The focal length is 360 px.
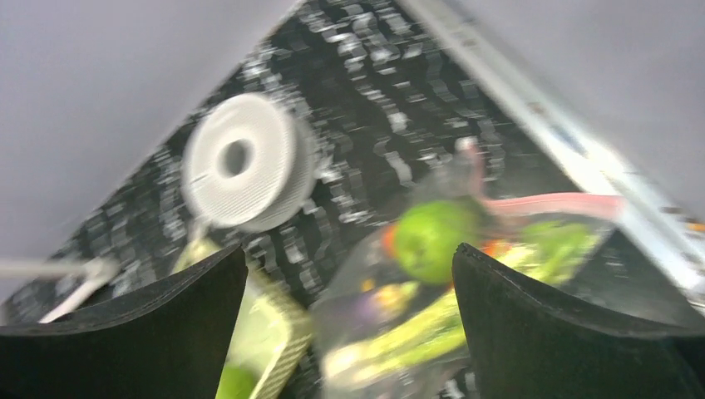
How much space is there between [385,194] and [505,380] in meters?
0.40

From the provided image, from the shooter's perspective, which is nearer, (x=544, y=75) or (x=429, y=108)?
(x=544, y=75)

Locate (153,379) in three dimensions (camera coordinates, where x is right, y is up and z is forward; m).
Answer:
(-0.044, -0.039, 0.079)

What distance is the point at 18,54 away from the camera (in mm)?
484

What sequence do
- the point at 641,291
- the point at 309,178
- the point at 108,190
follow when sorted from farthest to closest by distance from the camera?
the point at 108,190
the point at 309,178
the point at 641,291

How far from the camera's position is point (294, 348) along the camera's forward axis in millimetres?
445

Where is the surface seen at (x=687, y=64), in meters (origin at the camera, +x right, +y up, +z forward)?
(0.213, 0.088, 0.228)

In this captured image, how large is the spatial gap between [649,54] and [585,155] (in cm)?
16.5

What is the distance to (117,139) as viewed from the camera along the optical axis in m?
0.66

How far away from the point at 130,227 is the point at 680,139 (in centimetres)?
82.0

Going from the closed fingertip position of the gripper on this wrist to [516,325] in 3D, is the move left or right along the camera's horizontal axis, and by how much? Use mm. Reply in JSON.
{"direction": "right", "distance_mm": 43}

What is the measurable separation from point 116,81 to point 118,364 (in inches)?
25.64

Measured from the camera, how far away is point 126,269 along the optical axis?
2.241 ft

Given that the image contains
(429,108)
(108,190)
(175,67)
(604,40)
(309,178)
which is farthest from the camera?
(108,190)

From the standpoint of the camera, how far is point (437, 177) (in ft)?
1.51

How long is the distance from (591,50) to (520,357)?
1.042 feet

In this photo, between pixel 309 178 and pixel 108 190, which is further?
pixel 108 190

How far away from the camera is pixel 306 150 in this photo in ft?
1.75

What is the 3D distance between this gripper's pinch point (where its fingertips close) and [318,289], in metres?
0.37

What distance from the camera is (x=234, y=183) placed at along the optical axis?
0.52m

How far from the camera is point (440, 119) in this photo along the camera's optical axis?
1.555ft

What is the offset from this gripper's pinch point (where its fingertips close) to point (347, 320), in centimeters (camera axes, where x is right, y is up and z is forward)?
(-0.5, -12.0, 27.8)

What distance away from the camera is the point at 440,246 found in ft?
1.02

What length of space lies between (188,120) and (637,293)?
0.73 meters

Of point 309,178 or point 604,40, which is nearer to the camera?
point 604,40

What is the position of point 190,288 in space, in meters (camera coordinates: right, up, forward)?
(-0.044, -0.023, 0.096)

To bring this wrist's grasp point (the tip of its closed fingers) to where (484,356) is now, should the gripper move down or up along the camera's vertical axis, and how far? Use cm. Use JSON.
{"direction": "down", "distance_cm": 2.9}
